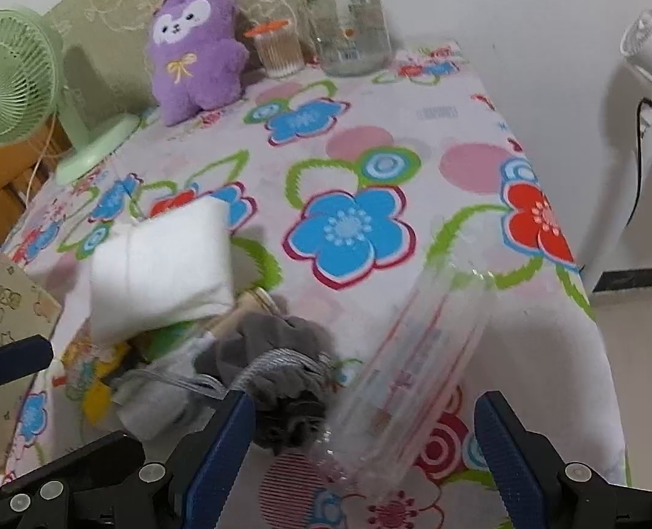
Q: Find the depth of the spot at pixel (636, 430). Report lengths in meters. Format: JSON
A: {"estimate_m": 0.617}
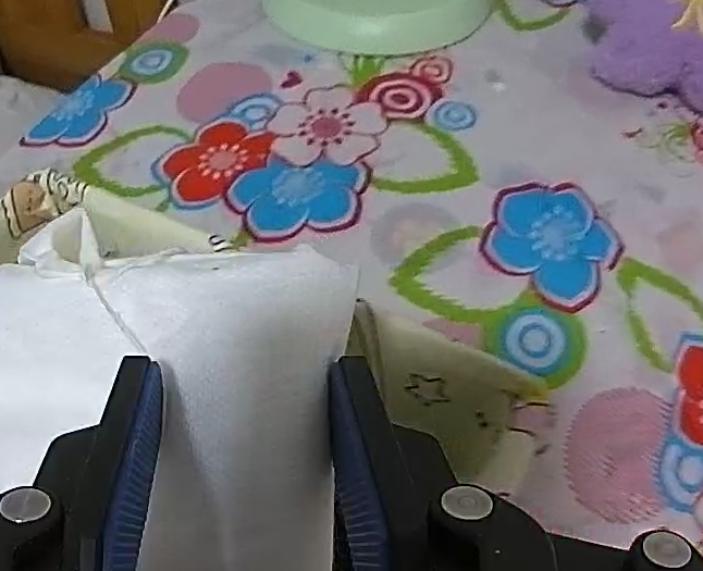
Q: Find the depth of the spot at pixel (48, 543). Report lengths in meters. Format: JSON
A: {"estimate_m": 0.073}
